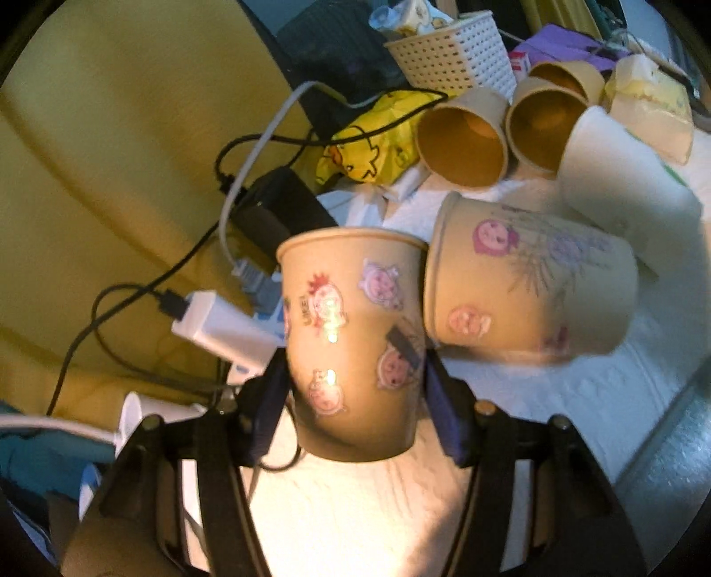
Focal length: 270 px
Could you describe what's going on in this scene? A two-fingered gripper is around an upright tan paper cup decorated with cartoon stickers, on a white-covered surface. More cups lie on their sides nearby, along with cables, plugs, a yellow crinkled packet and a woven-looking basket. A yellow curtain hangs on the left.
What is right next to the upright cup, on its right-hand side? A tan cup lying on its side, with stickers and a purple drawing
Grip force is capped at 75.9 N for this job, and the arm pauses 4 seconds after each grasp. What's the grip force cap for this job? 75.9 N
Would you say the charger near (218,324) sits under 6 centimetres away from the camera? Write 1 for yes and 0 for no. 0
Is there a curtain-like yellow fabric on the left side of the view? Yes, there is.
